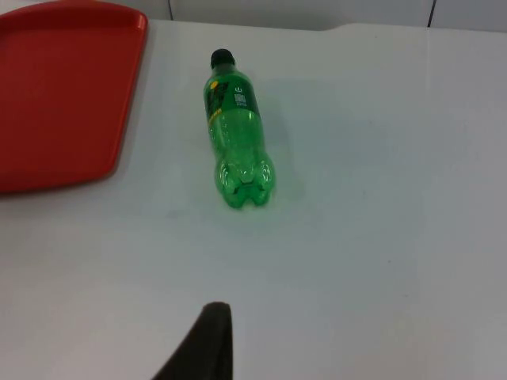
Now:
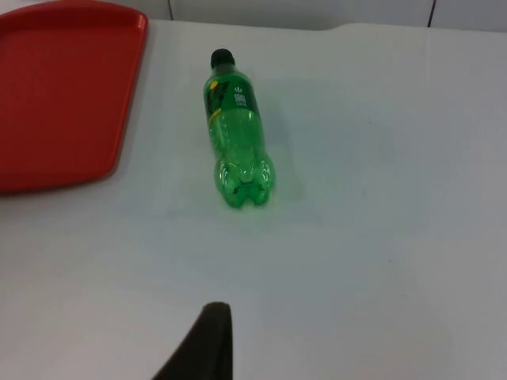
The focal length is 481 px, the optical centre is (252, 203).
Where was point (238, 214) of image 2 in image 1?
[239, 215]
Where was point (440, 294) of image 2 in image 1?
[440, 294]
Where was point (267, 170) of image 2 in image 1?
[267, 170]
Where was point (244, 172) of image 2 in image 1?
[244, 172]
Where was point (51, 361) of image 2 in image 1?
[52, 361]
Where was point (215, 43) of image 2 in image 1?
[214, 44]
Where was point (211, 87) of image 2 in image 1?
[212, 87]
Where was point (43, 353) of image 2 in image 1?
[44, 353]
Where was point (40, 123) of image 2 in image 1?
[40, 123]
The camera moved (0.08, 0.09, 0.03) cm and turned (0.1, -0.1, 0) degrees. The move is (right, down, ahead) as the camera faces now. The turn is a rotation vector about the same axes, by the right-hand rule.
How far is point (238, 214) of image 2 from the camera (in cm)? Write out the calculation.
Match in image 1: (239, 215)
Lens distortion: small
Without the rotation = (239, 215) rotated by (-0.1, 0.1, 0) degrees = (240, 216)
Shift in x = 240 - 238 = 2 px, too small to triangulate
Depth ~ 50.2 cm
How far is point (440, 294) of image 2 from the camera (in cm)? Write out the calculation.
Match in image 1: (440, 294)
Lens distortion: small
Without the rotation = (440, 294) rotated by (-0.1, 0.1, 0) degrees = (441, 295)
Shift in x = 441 - 440 = 1 px, too small to triangulate
Depth ~ 43.4 cm
